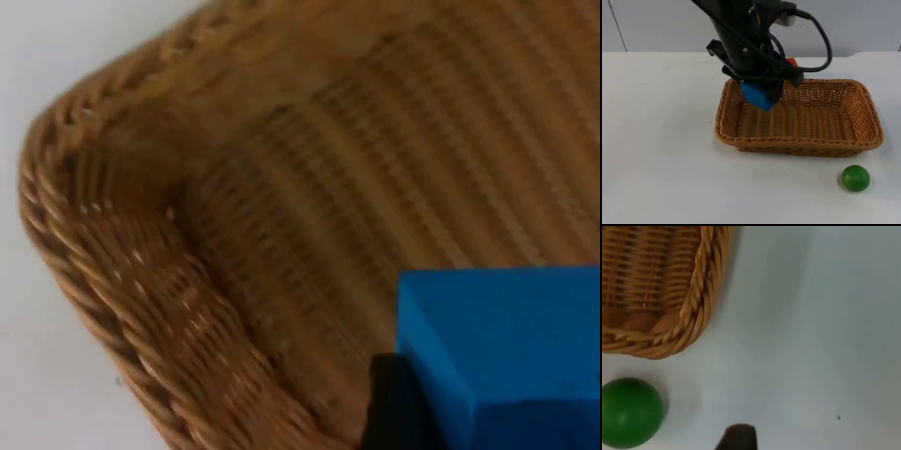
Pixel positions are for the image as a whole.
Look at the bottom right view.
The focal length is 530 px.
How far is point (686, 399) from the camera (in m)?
0.353
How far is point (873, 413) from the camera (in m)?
0.344
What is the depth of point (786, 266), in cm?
37.3
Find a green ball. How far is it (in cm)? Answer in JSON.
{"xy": [626, 413], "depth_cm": 31.9}
